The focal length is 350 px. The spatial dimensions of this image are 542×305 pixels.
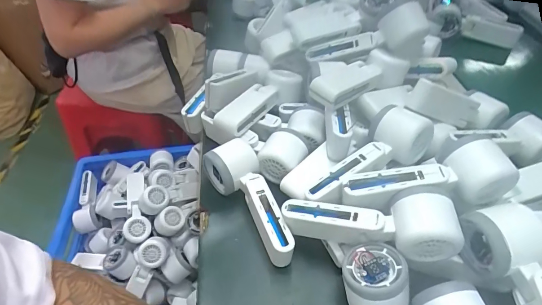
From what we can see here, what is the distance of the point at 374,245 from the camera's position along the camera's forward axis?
33.7cm

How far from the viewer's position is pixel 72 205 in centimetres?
86.1

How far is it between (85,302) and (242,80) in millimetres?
324

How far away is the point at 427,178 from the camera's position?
0.343m

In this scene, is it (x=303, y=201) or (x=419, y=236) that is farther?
(x=303, y=201)

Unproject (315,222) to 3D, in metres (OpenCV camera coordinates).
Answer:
(0.044, 0.070, 0.348)

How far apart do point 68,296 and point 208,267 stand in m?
0.144

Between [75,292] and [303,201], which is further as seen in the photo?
[303,201]

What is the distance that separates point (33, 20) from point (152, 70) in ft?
2.535

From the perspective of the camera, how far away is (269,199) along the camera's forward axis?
38.6cm

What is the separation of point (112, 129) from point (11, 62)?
94.3 cm

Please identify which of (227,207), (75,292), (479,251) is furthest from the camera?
(227,207)

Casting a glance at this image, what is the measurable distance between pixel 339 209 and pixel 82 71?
0.809 meters

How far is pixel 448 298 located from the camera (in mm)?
297

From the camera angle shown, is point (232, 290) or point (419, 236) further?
point (232, 290)

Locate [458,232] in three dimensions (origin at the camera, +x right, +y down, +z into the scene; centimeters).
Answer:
(16.4, 7.0, 30.6)

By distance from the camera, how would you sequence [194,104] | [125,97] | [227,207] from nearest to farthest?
1. [227,207]
2. [194,104]
3. [125,97]

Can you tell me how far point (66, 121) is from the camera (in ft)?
3.540

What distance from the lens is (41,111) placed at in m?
1.680

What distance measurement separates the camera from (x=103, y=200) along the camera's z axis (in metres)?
0.842

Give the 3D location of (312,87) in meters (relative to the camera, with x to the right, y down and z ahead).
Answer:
(0.051, -0.080, 0.424)

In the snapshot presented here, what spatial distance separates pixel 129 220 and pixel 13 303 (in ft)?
1.712

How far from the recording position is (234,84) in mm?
480
